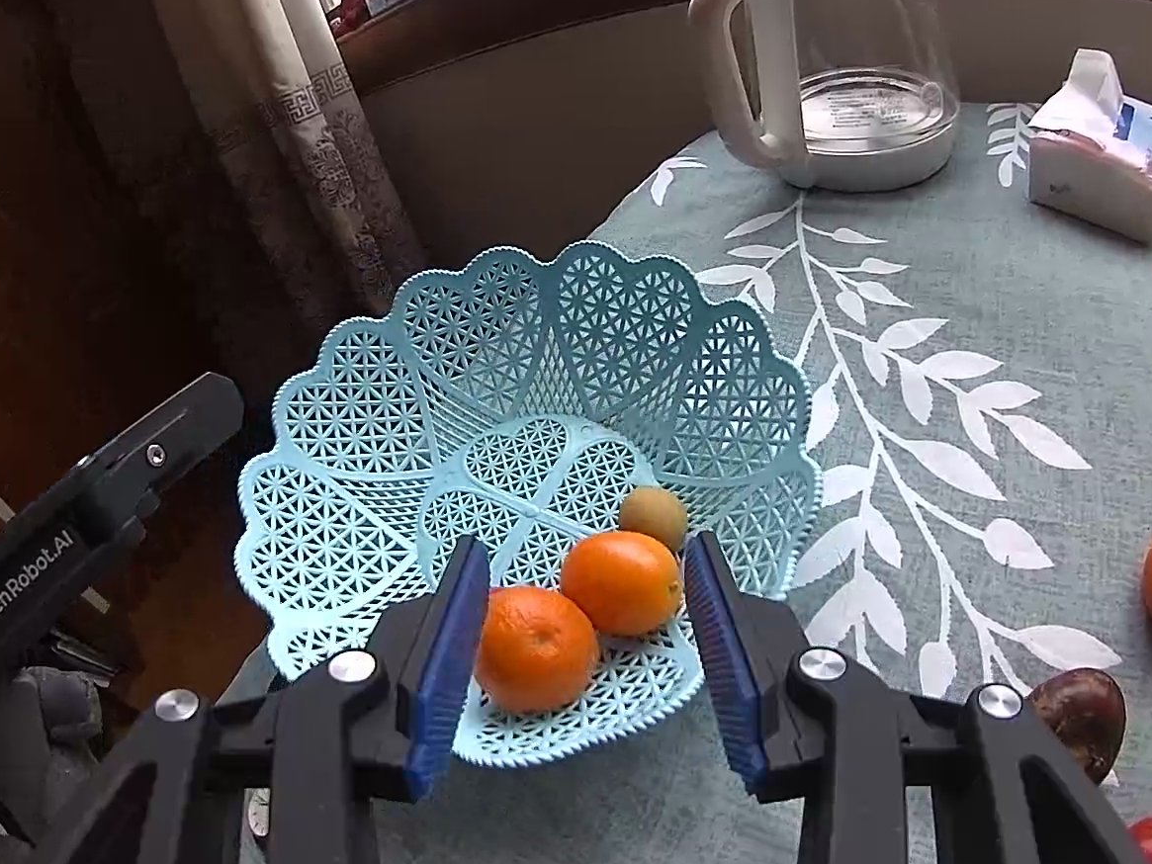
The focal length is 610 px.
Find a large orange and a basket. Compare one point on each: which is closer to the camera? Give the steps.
Large orange: at (622, 578), depth ~ 18.4 cm
Basket: at (518, 390), depth ~ 29.2 cm
Depths: 18.4 < 29.2
Closer to the camera: large orange
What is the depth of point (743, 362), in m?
0.231
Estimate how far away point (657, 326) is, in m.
0.264
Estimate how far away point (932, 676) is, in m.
0.157
